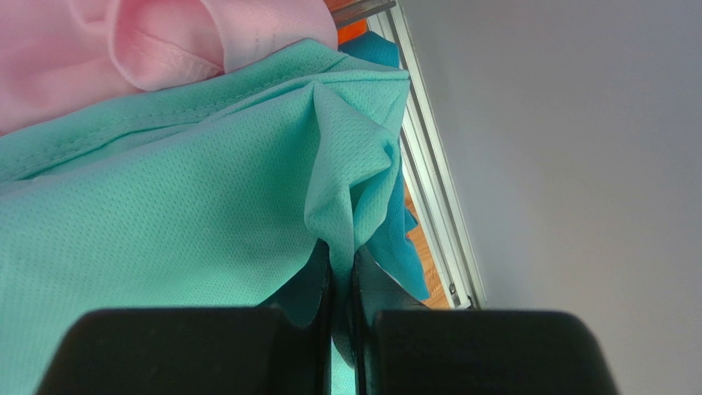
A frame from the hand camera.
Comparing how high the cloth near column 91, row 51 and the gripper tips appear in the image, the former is higher.
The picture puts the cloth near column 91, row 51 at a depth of 13.1 cm.
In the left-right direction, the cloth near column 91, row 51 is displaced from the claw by 9.5 cm left.
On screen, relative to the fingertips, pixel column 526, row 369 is lower.
